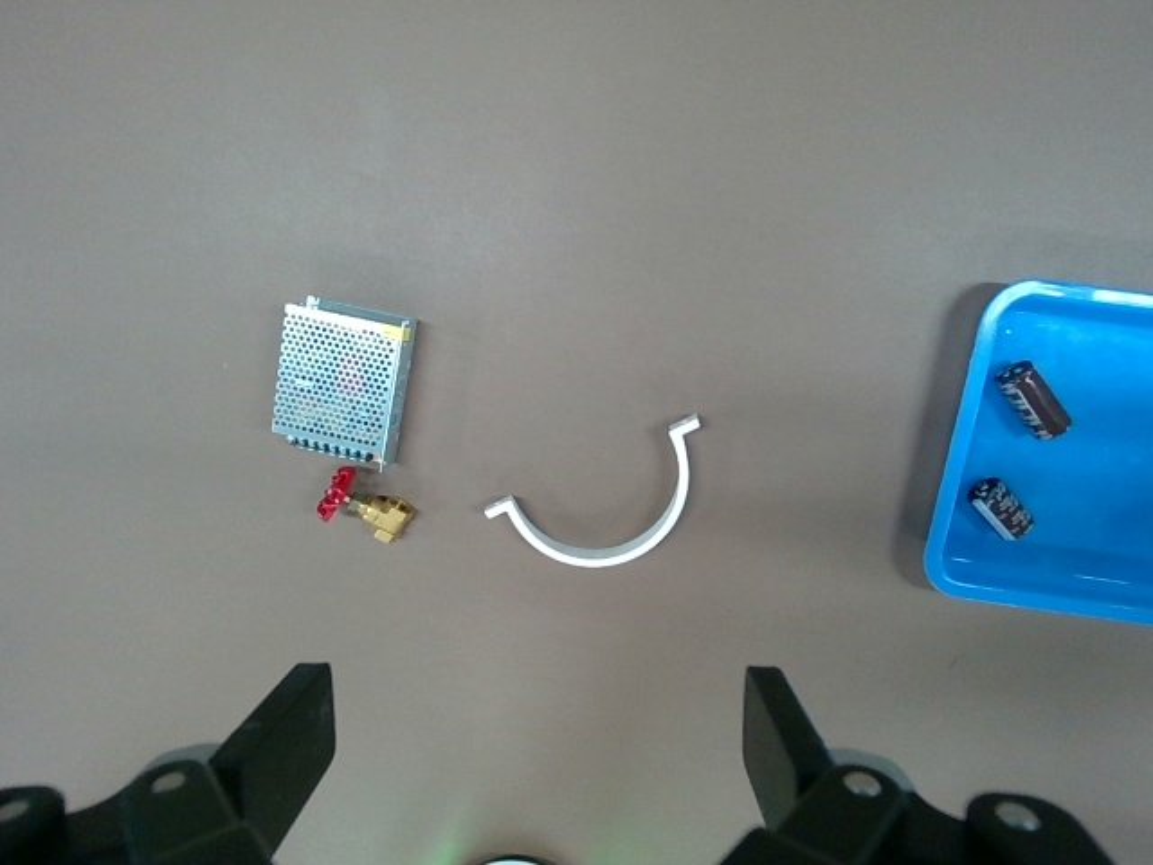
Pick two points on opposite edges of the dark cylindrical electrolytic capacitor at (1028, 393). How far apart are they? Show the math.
True size ≈ 6.7 cm
Endpoints: (1009, 366), (1058, 435)
Apparent size = sqrt((1058 - 1009)^2 + (435 - 366)^2) = 85 px
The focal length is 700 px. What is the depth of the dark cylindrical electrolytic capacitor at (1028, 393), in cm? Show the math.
Depth = focal length * true size / apparent size = 700 * 6.7 / 85 = 55.2 cm
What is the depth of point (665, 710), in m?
0.654
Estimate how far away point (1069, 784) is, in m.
0.643
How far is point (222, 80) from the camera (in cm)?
56.6
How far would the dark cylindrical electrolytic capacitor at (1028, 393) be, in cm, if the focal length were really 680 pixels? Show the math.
Depth = focal length * true size / apparent size = 680 * 6.7 / 85 = 53.6 cm
